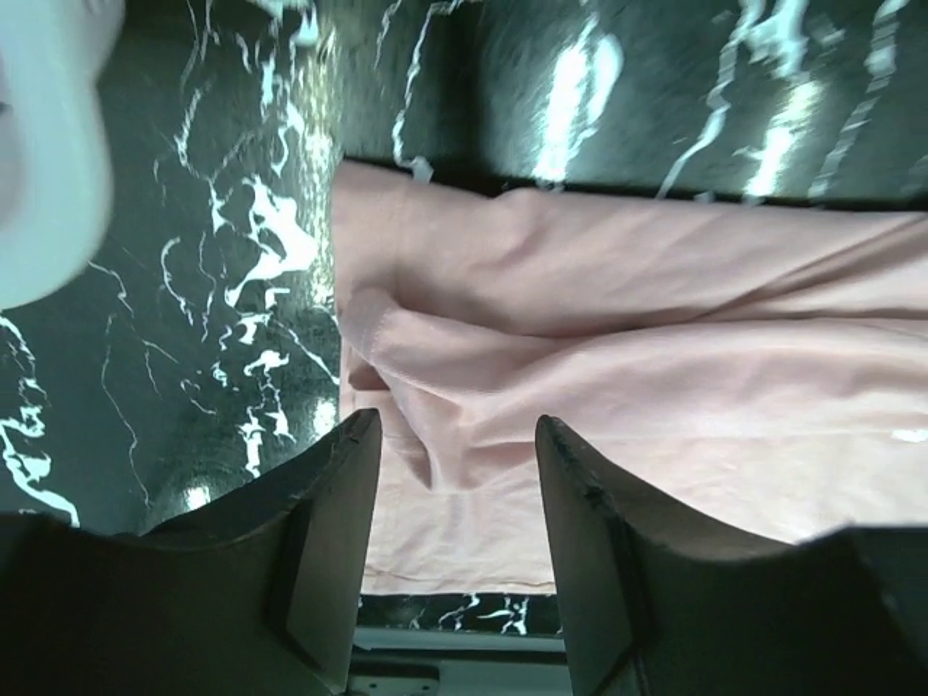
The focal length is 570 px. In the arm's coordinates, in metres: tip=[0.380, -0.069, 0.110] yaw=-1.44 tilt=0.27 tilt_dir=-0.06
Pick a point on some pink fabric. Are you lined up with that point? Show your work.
Pink fabric: pixel (735, 348)
Going straight down, the gripper lands at: (450, 279)
Error right in the picture ≈ 0.116 m
Error up in the picture ≈ -0.027 m
Picture right, in the arm's axes = (cos(yaw), sin(yaw)) = (cos(-1.44), sin(-1.44)) = (0.130, -0.991)
Picture up, in the arm's axes = (-sin(yaw), cos(yaw)) = (0.991, 0.130)
Move = error right * picture right + error up * picture up = 0.116 * (0.130, -0.991) + (-0.027) * (0.991, 0.130) = (-0.012, -0.118) m
New position = tip + move = (0.380, -0.069) + (-0.012, -0.118) = (0.368, -0.187) m
Length of the move = sqrt((-0.012)^2 + (-0.118)^2) = 0.119 m
Lined up (within 0.02 m)? 0.119 >= 0.02, so no
